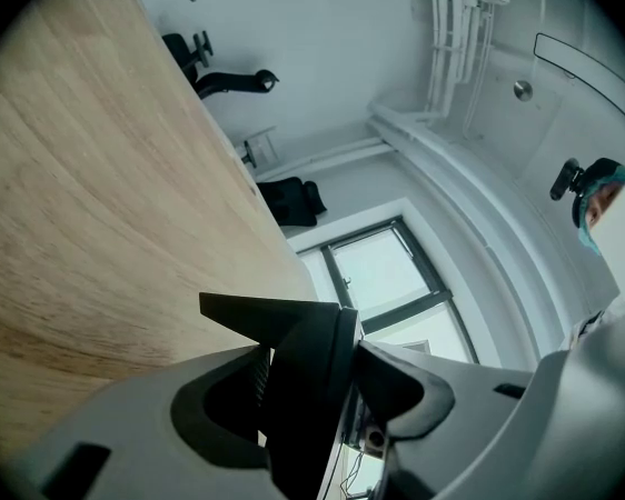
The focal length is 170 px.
<question>Give the depth of pixel (306, 209) relative to the camera.
a. 9.44 m
b. 1.52 m
c. 5.13 m
d. 2.79 m</question>
<answer>b</answer>
<question>Pixel (410, 228) or pixel (462, 281): which one is farther away from the camera?
a. pixel (462, 281)
b. pixel (410, 228)</question>
<answer>b</answer>
<question>From the camera, how far is pixel (337, 200)?
a. 0.87 m
b. 1.68 m</question>
<answer>b</answer>
<question>Is pixel (195, 226) at less than 0.09 m from the camera?
a. Yes
b. No</question>
<answer>b</answer>
<question>Depth-wise, pixel (301, 213) or pixel (354, 135): which comes first?
a. pixel (301, 213)
b. pixel (354, 135)</question>
<answer>a</answer>
<question>How far apart are pixel (195, 226) and pixel (301, 213) in real space, point to point?
a. 1.38 m
b. 0.96 m
c. 0.67 m</question>
<answer>a</answer>
